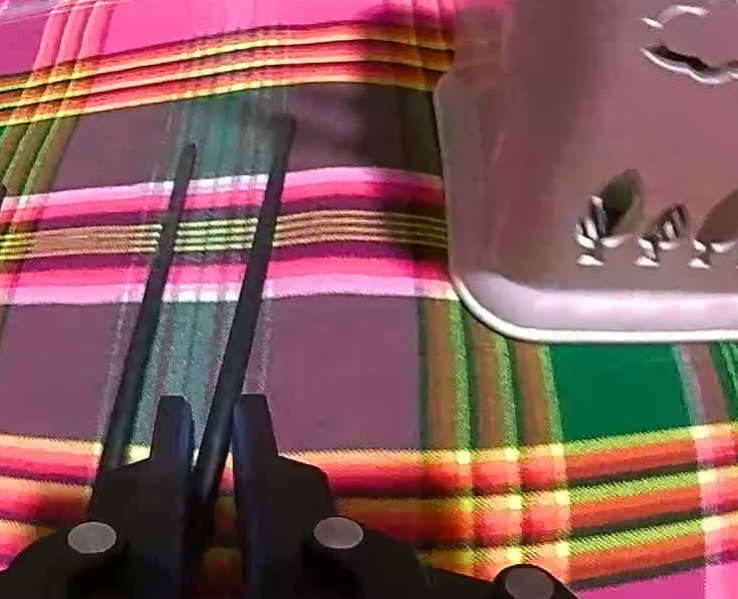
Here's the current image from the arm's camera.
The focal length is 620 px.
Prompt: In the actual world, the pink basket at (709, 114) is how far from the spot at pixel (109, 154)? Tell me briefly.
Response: Close to 16.0cm.

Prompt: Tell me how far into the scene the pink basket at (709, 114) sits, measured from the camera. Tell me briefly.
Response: 8.8cm.

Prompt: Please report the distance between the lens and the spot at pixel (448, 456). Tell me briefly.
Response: Estimated at 12.4cm.

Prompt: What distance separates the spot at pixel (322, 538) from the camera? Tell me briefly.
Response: Looks like 8.0cm.

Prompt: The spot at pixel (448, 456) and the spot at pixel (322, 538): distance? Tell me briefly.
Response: About 5.0cm, straight-line.

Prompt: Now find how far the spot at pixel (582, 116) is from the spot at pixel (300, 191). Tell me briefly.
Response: 8.7cm or so.

